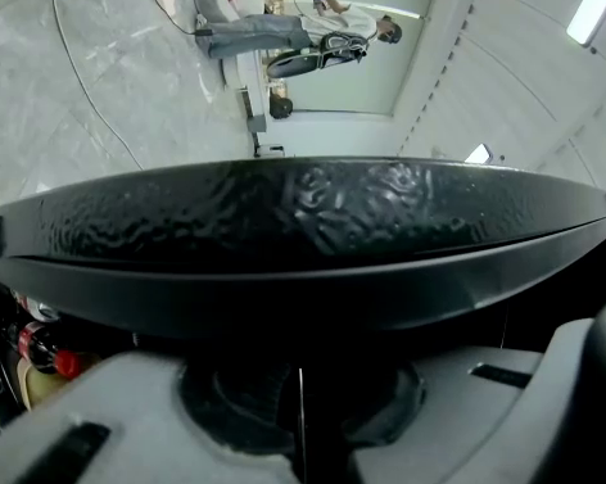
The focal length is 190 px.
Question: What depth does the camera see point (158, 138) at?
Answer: Approximately 0.75 m

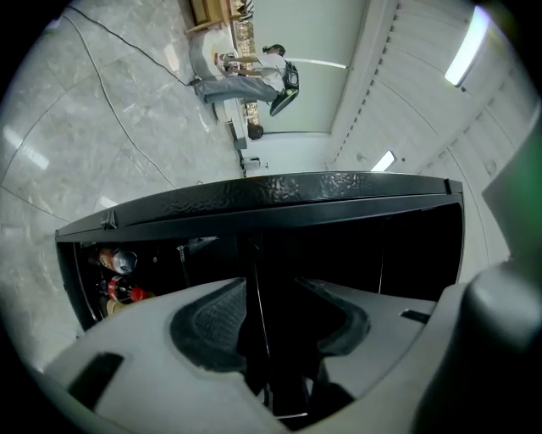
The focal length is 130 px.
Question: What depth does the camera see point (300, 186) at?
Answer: Approximately 0.07 m

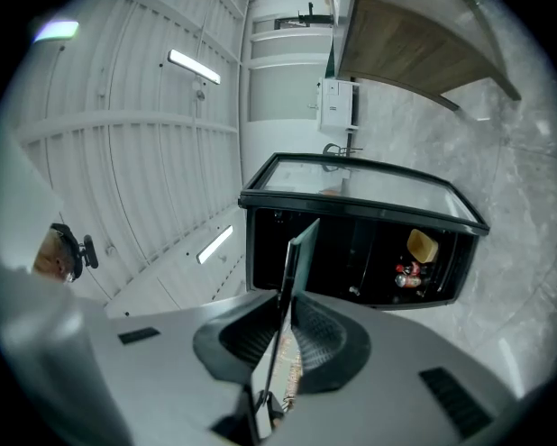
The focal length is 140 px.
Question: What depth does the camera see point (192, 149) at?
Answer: Approximately 2.00 m

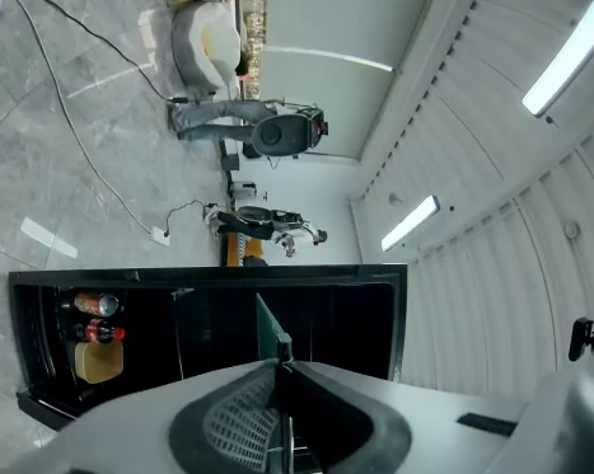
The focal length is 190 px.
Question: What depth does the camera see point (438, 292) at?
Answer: Approximately 2.06 m

